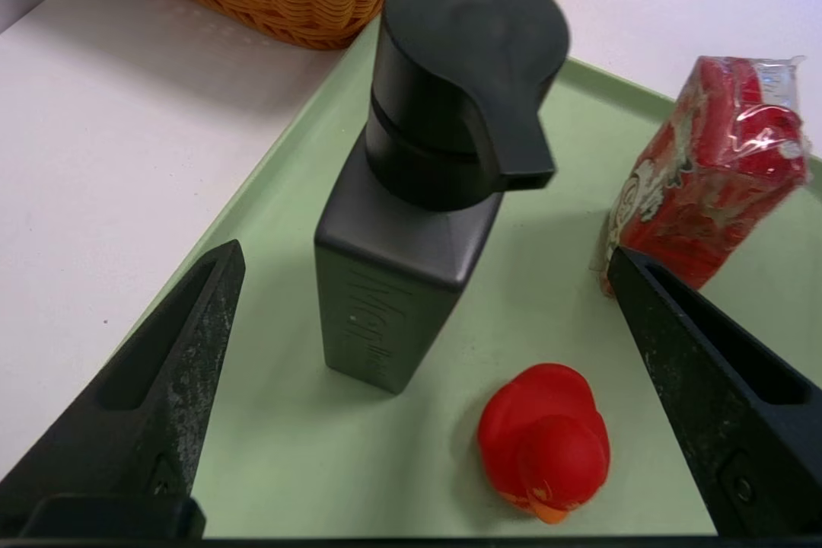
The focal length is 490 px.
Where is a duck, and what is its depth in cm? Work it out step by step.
Pixel: (546, 441)
Endpoints: (504, 385), (587, 500)
Span in the image = sqrt((587 - 504)^2 + (500 - 385)^2) = 142 px
True span ≈ 4.4 cm
Depth = focal length * true span / span in the image = 490 * 4.4 / 142 = 15.2 cm
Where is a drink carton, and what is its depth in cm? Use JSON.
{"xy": [723, 167], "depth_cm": 13.6}
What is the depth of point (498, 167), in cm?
6.8
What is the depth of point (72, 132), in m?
0.230
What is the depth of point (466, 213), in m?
0.102
